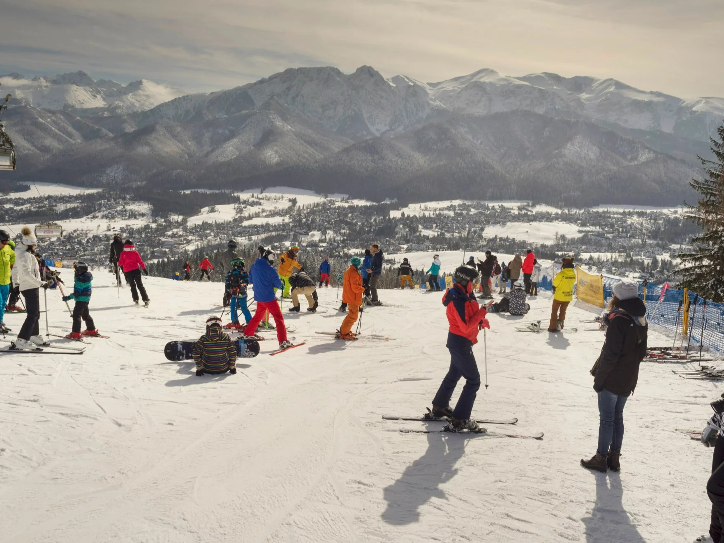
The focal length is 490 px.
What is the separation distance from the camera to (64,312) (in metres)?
11.9

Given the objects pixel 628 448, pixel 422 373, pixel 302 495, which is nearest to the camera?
pixel 302 495

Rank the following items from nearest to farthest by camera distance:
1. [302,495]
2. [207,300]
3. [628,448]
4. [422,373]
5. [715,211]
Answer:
[302,495]
[628,448]
[422,373]
[207,300]
[715,211]

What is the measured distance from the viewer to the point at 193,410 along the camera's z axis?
646 cm

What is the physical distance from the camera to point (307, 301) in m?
15.4

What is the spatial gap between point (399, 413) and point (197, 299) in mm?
11168

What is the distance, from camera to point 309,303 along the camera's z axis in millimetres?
14536

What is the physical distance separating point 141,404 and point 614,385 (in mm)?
5710

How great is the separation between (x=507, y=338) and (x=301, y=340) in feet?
16.7

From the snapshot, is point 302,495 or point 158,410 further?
point 158,410

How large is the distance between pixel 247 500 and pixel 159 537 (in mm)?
822

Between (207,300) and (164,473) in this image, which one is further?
(207,300)

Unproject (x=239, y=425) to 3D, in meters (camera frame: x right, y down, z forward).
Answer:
(-1.54, 1.93, 6.07)

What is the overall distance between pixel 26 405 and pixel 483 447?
561 centimetres

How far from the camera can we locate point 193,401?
22.3 feet

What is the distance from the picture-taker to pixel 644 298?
16819 mm

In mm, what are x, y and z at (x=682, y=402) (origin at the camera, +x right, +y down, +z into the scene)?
(4778, 1969, 7650)

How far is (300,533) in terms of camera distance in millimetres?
3919

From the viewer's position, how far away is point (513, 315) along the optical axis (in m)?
15.6

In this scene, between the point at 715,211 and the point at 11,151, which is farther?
the point at 11,151

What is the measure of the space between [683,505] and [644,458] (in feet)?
3.28

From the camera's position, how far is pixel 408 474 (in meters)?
5.01

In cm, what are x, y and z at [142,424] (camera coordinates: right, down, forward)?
(-270, 188, 590)
